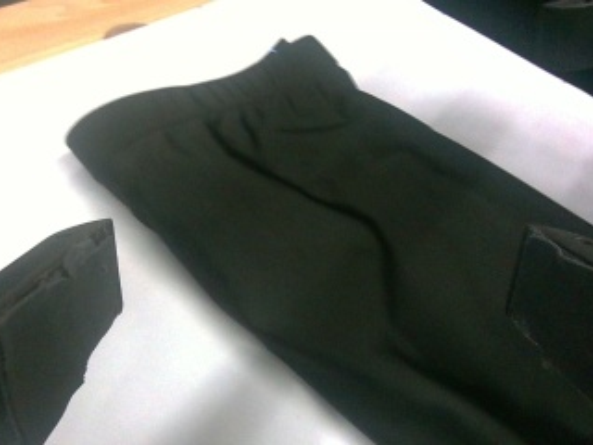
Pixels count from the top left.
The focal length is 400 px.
[request] Pixel x=449, y=56 is less than 0.18 meters from camera, true? True or false?
[reply] false
[request] distance camera pixel x=569, y=99
Reply in plain English.
[reply] It's about 0.343 meters away.
[request] Any black folded garment in view? True or false?
[reply] true
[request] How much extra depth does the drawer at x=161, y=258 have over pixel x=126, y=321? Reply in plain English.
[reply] This photo doesn't show any drawer.
